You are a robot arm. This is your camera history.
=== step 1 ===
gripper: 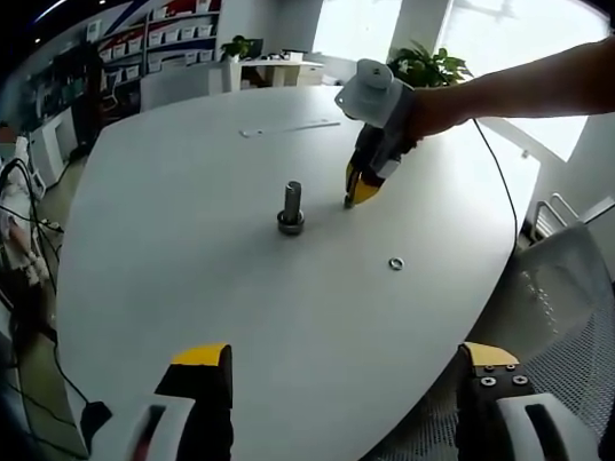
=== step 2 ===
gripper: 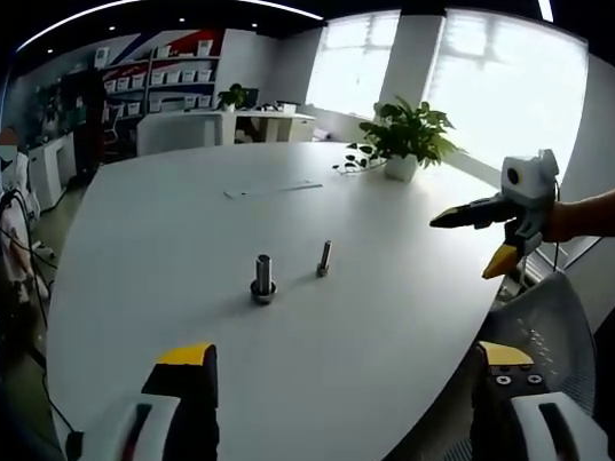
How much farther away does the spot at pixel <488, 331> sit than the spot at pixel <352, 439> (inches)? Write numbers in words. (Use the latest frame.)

Five inches.

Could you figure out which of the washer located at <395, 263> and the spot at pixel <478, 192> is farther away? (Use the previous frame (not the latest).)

The spot at pixel <478, 192>.

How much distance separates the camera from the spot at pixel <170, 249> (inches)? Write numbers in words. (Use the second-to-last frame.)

Eleven inches.

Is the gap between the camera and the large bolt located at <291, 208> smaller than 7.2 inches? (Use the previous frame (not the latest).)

No.

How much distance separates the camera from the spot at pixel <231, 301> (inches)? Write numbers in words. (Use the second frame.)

Twelve inches.

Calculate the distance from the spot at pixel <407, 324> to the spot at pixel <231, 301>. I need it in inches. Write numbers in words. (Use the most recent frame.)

Ten inches.

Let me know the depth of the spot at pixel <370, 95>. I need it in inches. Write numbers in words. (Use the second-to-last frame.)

Nine inches.

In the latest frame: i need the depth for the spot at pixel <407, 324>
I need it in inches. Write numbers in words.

Twelve inches.

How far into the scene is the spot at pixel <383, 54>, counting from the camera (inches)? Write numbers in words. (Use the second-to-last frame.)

One hundred five inches.

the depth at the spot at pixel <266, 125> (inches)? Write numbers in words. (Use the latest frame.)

One hundred forty-five inches.

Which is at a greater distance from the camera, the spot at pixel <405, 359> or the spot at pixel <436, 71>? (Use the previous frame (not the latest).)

The spot at pixel <436, 71>.

